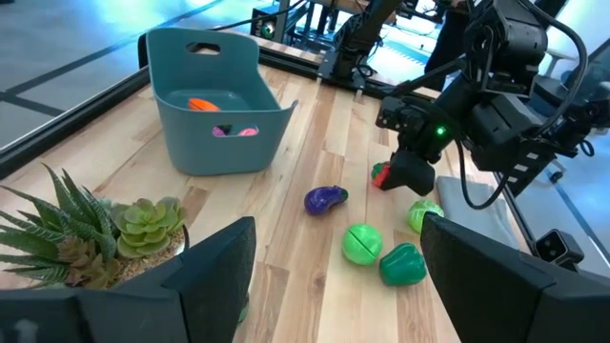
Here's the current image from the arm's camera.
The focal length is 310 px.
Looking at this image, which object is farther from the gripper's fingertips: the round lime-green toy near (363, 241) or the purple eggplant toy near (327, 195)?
The purple eggplant toy.
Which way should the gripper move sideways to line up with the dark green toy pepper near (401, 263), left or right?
Right.
